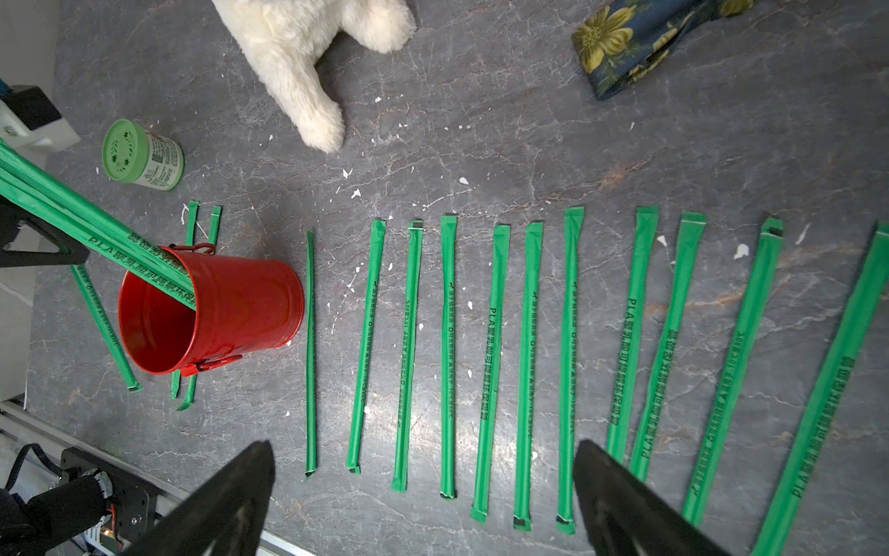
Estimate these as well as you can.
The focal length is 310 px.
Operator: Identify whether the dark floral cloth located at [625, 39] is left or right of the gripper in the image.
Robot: right
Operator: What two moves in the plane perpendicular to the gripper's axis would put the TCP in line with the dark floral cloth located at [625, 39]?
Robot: 14.0 centimetres right / 13.2 centimetres up
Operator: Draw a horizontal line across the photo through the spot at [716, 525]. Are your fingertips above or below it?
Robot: above
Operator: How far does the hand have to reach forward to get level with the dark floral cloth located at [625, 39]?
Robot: 21.1 centimetres
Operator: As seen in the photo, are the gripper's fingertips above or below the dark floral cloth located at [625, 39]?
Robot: below
